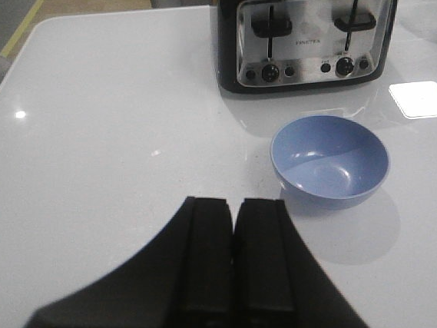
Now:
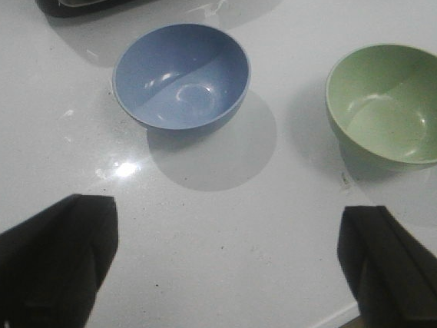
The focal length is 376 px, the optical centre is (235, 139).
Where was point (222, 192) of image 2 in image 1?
[340, 265]
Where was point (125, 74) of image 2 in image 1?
[280, 144]
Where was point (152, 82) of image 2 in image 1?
[298, 155]
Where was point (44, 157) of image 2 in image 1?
[197, 192]
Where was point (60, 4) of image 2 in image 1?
[236, 82]
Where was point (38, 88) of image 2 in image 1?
[204, 139]
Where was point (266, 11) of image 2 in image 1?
[404, 123]
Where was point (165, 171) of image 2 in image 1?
hidden
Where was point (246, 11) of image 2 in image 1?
[385, 119]
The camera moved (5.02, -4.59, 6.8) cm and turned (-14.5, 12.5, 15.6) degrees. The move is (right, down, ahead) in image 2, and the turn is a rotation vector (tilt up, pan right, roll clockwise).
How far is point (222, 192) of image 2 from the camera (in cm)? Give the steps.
Same point in image 1: (340, 265)
Lens distortion: small
Without the rotation = (340, 265) rotated by (14.5, -12.5, -15.6) degrees = (268, 144)
Disparity in y = 144 - 192 = -48 px
Pixels from centre = 144 - 139 = 5 px
Depth = (focal length * move down - pixels from centre * move ahead) / disparity = (376 * (-4.59) - 5 * 6.8) / (-48) = (-1725.84 - 34) / (-48) = -1759.84 / (-48) = 36.7 cm
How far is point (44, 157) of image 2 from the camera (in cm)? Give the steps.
Same point in image 1: (197, 192)
Lens distortion: small
Without the rotation = (197, 192) rotated by (14.5, -12.5, -15.6) degrees = (115, 117)
Disparity in x = 115 - 44 = 71 px
Pixels from centre = 115 - 235 = -120 px
Depth = (focal length * move right - pixels from centre * move ahead) / disparity = (376 * 5.02 - (-120) * 6.8) / 71 = (1887.52 - (-816)) / 71 = 2703.52 / 71 = 38.1 cm
